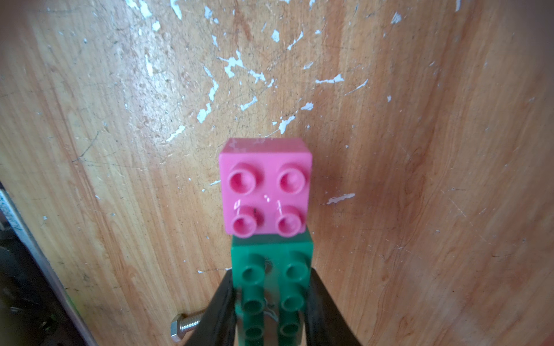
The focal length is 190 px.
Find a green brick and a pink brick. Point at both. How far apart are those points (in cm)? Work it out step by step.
Green brick: at (272, 260), depth: about 7.4 cm
Pink brick: at (264, 167), depth: about 6.7 cm
Offset across the image: about 3.3 cm
Depth offset = 7.4 - 6.7 = 0.7 cm
Total distance = sqrt(offset across the image^2 + depth offset^2) = sqrt(3.3^2 + 0.7^2) = 3.4 cm
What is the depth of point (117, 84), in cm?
14.0
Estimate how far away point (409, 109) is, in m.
0.162
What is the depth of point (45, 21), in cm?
12.3
